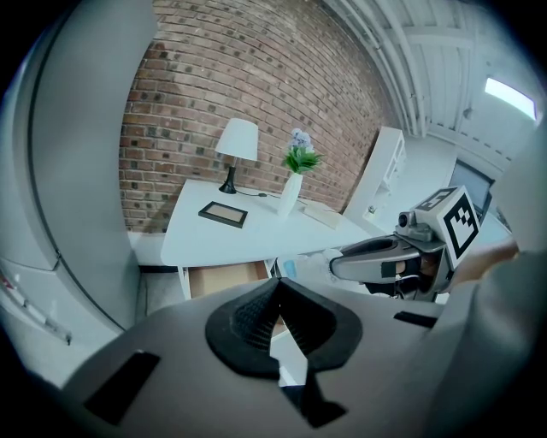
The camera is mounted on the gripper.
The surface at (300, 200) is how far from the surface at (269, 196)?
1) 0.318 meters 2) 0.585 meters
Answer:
1
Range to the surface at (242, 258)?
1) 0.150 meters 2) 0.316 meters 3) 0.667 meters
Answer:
2
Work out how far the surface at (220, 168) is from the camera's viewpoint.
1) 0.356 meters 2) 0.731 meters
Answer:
2
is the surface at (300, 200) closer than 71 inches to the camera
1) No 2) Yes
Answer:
2
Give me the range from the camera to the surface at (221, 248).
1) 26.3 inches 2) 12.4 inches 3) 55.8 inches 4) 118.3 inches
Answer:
2
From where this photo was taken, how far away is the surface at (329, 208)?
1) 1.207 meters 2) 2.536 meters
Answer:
1
